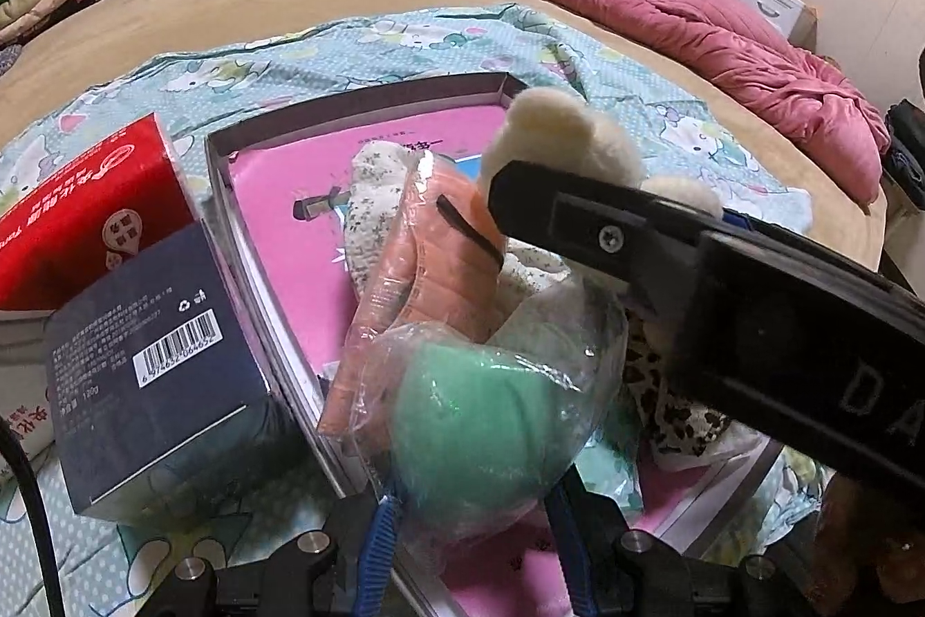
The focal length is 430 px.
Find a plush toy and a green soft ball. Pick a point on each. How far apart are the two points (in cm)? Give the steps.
Plush toy: at (564, 137), depth ≈ 8.4 cm
Green soft ball: at (474, 413), depth ≈ 8.7 cm
Offset across the image ≈ 6.3 cm
Depth offset = 8.7 - 8.4 = 0.3 cm
Distance = sqrt(offset across the image^2 + depth offset^2) = sqrt(6.3^2 + 0.3^2) = 6.3 cm
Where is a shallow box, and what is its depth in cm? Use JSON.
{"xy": [357, 99], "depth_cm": 23.3}
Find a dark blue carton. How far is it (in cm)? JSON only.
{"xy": [157, 353], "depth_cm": 9.4}
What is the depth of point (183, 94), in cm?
26.6
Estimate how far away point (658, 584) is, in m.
0.061
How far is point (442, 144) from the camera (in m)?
0.250
